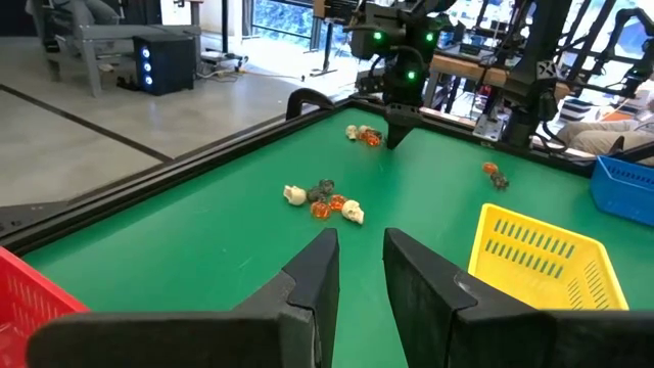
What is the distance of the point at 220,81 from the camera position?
3448 millimetres

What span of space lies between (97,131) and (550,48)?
2.437 metres

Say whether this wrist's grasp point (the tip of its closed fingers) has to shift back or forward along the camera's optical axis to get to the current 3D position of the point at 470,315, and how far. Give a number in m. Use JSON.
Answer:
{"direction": "back", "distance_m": 0.054}

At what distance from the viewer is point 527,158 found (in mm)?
642

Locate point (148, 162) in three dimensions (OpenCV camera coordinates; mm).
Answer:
(-1042, -145, 1888)

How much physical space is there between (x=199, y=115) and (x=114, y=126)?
1.963ft

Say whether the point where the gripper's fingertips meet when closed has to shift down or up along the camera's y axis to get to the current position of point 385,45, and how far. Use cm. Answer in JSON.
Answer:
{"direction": "up", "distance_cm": 22.4}

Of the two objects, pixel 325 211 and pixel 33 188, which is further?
pixel 33 188

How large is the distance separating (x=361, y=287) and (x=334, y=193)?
156mm

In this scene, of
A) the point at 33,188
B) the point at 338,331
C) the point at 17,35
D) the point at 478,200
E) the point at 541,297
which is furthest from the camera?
the point at 17,35

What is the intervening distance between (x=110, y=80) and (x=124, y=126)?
3.635ft

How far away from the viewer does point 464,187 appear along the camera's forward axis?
500 millimetres

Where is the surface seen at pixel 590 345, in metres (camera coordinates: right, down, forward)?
(0.028, 0.017, 0.036)

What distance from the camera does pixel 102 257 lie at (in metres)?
0.282

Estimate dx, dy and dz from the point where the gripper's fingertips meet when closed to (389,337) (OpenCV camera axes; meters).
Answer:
(0.036, 0.098, 0.147)

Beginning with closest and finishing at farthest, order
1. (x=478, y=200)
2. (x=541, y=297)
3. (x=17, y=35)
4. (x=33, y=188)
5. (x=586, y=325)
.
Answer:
1. (x=586, y=325)
2. (x=541, y=297)
3. (x=478, y=200)
4. (x=33, y=188)
5. (x=17, y=35)

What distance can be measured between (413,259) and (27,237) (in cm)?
32.8

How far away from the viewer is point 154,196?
0.365 meters

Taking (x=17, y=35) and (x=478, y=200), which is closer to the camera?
(x=478, y=200)

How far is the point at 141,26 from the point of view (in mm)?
2712

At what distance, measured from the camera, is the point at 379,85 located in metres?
0.538

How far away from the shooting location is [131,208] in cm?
34.2

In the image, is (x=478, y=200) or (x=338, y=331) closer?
(x=338, y=331)

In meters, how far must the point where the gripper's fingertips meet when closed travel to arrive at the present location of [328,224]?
0.262

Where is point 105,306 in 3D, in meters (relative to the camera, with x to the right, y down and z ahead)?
(-0.167, 0.088, 0.243)

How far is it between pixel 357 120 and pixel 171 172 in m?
0.411

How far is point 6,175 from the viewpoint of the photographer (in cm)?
159.2
